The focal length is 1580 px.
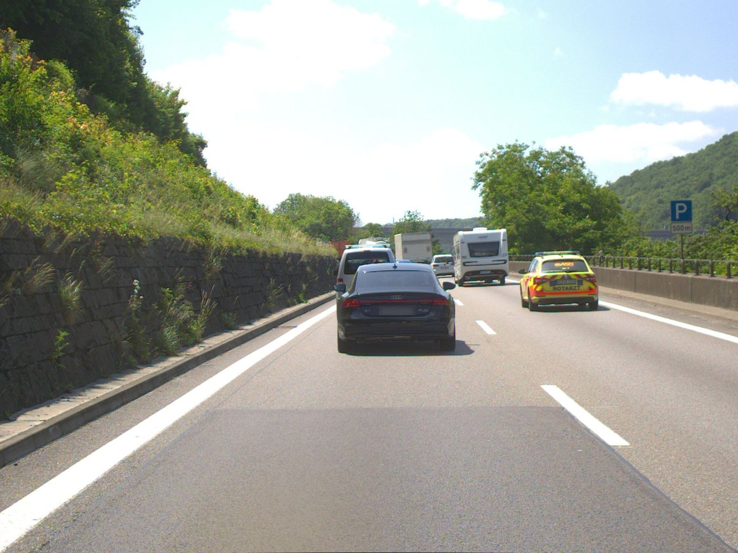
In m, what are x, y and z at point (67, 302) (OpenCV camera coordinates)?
(-3.23, 0.28, 16.94)

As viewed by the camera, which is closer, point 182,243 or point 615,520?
point 615,520

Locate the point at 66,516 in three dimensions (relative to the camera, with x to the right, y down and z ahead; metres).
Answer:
(-1.77, 1.40, 9.25)

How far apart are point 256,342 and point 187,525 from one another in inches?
764

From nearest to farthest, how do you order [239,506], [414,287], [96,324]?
[239,506] < [96,324] < [414,287]

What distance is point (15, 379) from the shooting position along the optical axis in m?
13.9

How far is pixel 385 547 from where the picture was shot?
8.35m

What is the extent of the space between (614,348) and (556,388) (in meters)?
7.92

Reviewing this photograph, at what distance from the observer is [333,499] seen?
10.1 meters

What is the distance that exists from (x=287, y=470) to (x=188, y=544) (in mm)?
2845

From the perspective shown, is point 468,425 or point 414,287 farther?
point 414,287

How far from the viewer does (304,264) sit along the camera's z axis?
53177mm

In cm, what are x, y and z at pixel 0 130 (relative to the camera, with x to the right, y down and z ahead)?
(-567, -223, 2430)

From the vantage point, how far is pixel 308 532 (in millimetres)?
8844

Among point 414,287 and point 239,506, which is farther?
point 414,287

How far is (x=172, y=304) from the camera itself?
2361 cm

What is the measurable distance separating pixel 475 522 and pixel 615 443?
4.18 meters

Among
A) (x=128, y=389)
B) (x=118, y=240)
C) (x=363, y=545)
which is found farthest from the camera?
(x=118, y=240)

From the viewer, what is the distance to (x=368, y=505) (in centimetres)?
980

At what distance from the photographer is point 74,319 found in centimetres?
1695

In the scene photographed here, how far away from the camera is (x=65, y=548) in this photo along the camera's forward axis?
8.30 metres

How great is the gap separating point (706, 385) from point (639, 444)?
6078 millimetres

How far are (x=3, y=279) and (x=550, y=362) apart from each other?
10171 millimetres
